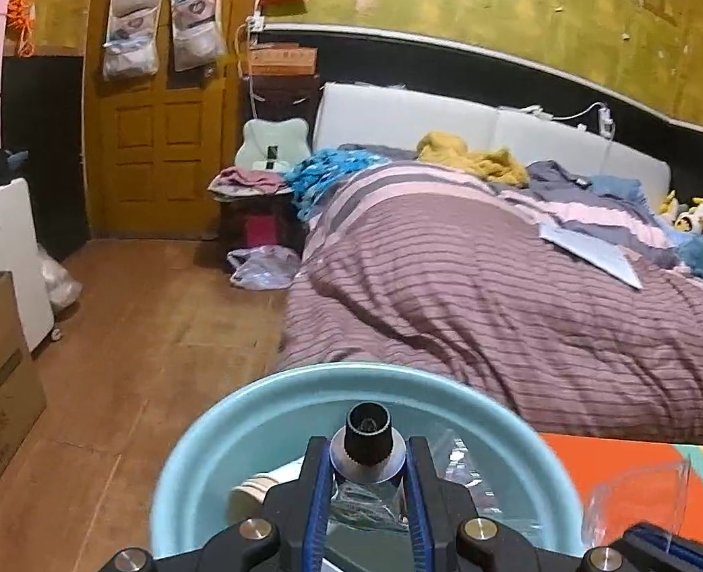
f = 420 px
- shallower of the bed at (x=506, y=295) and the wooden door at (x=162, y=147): the bed
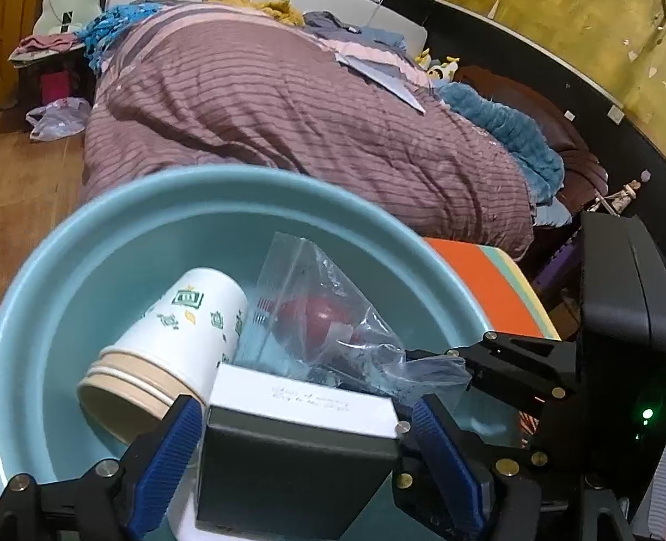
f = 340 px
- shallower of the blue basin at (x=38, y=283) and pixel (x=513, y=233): the blue basin at (x=38, y=283)
